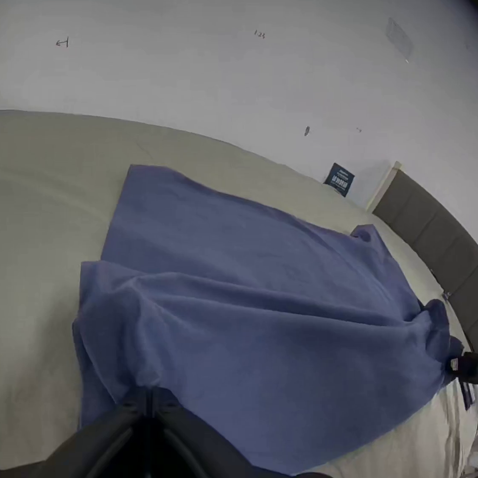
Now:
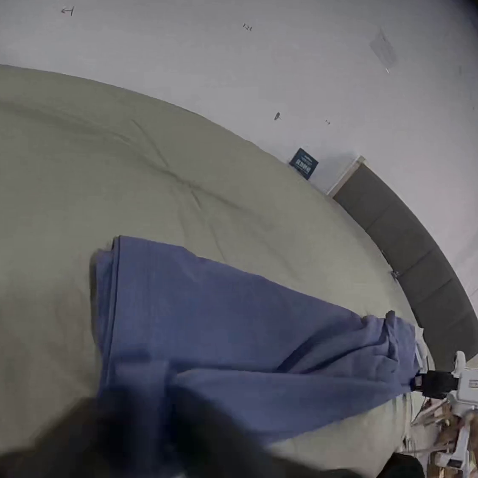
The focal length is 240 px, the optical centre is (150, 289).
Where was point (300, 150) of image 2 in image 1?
[335, 165]
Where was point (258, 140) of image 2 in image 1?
[289, 161]
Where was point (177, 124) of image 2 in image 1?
[201, 165]
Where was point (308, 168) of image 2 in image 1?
[345, 183]
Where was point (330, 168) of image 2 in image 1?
[367, 180]
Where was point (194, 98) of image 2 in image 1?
[215, 123]
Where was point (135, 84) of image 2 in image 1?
[149, 115]
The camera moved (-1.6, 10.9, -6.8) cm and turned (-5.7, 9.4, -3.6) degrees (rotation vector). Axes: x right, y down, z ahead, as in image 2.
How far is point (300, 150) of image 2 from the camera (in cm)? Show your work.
Same point in image 1: (335, 165)
Lens distortion: too large to triangulate
Depth by eye ≈ 94.5 cm
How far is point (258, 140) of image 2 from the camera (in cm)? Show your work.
Same point in image 1: (289, 161)
Lens distortion: too large to triangulate
Depth by eye ≈ 92.0 cm
